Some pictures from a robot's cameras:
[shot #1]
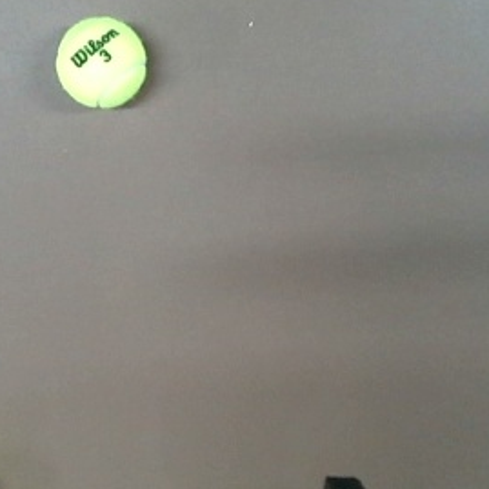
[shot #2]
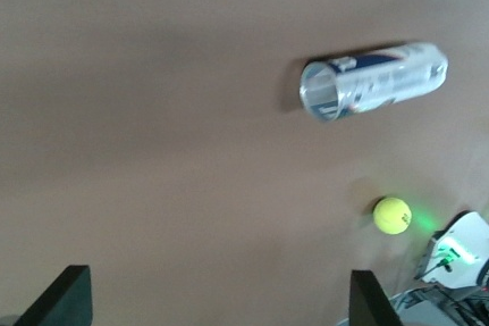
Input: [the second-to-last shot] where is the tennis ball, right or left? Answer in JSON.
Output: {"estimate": "left"}
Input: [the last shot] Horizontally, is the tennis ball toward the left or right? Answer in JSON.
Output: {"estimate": "right"}
